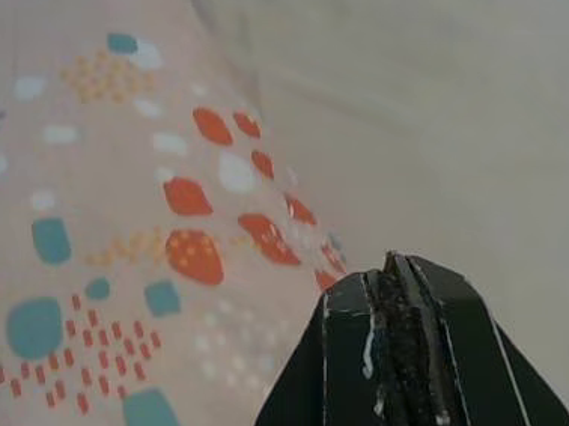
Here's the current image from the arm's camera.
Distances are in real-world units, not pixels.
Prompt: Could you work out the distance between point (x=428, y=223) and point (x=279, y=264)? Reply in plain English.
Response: About 7.7 inches.

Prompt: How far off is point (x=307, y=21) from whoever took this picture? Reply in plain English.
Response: Close to 26.3 inches.

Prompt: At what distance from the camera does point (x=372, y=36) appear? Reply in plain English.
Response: Approximately 25.0 inches.

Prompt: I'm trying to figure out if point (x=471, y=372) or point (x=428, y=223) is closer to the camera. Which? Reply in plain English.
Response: Point (x=471, y=372) is closest.

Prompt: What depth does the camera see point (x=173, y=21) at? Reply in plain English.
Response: Close to 19.4 inches.

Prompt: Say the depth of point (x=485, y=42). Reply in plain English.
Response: Point (x=485, y=42) sits about 23.8 inches away.

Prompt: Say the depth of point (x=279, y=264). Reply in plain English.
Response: Estimated at 13.3 inches.

